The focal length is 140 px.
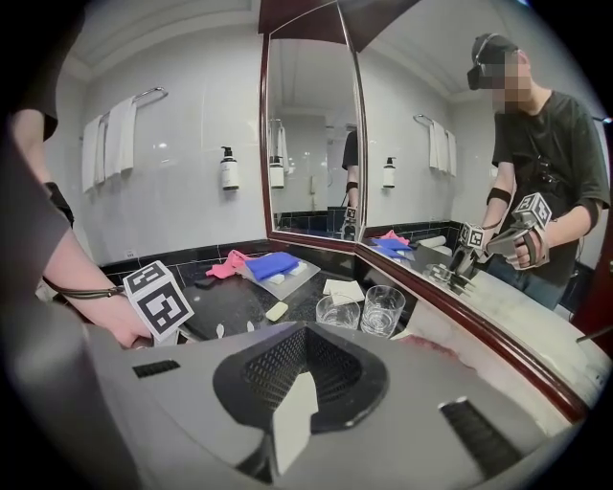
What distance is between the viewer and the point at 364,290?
0.41 meters

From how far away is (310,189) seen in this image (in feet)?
5.60

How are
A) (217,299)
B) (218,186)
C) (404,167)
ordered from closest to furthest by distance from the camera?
(217,299) < (218,186) < (404,167)

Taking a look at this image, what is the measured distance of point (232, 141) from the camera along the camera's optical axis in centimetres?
45.7

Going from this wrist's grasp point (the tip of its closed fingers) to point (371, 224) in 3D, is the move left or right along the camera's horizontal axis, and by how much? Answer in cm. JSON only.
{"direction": "right", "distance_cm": 36.8}

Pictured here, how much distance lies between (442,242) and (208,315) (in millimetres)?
1651

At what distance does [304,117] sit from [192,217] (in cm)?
173.6

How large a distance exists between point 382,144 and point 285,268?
2.672ft

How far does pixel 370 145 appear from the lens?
62.2 centimetres

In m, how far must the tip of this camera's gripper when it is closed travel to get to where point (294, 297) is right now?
0.32

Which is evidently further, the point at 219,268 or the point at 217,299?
the point at 219,268

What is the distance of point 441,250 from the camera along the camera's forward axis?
0.96 m

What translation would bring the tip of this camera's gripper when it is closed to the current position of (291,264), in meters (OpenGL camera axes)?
(-0.046, 0.003, -0.347)

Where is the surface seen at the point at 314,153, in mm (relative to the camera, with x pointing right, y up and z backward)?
(76, 1171, -1583)

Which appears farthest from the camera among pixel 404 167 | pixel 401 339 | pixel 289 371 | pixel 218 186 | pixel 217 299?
pixel 404 167

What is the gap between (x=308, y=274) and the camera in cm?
46.0

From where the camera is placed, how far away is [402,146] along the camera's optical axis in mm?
676

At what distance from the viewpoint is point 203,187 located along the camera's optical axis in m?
0.48

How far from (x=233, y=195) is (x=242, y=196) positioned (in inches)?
1.57

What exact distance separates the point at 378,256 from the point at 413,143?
3.058ft

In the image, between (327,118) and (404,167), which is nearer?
(404,167)

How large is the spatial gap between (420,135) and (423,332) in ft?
3.86

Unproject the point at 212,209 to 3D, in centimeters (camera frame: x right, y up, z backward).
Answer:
(-40.1, 16.6, -52.7)

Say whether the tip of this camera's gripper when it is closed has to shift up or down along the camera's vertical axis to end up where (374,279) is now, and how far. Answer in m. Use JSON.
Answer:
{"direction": "down", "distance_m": 0.032}

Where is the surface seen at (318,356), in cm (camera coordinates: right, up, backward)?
(0.7, -7.6, -8.9)

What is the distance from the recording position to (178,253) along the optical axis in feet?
1.76
